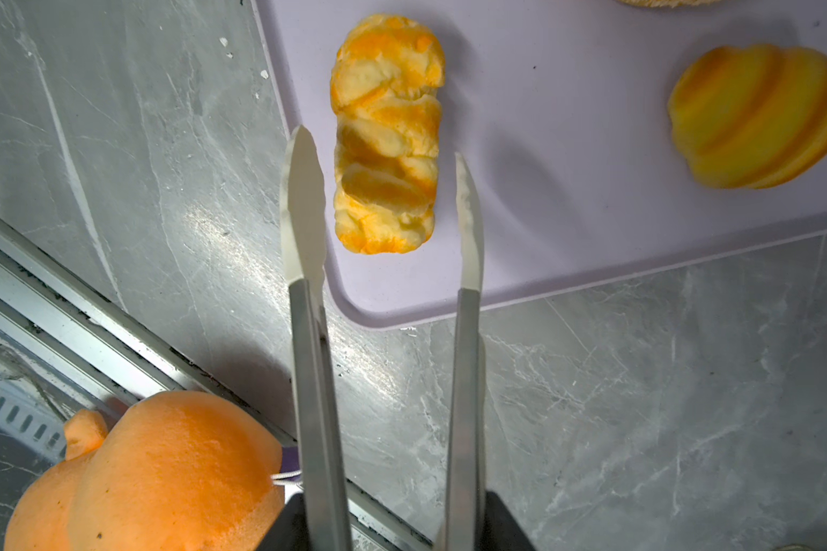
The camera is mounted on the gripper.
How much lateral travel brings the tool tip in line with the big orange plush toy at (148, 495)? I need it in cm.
left: 12.8 cm
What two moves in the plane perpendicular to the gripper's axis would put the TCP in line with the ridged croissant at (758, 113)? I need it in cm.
right: 19.1 cm; up: 8.6 cm
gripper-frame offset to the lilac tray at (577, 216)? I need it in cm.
right: 12.5 cm; up: 2.8 cm; forward: 17.6 cm
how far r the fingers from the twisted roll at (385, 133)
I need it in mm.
158 mm
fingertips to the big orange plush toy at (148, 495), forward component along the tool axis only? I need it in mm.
68 mm
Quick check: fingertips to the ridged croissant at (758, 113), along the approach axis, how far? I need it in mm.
144 mm
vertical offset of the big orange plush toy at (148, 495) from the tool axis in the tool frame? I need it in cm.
down: 8.4 cm
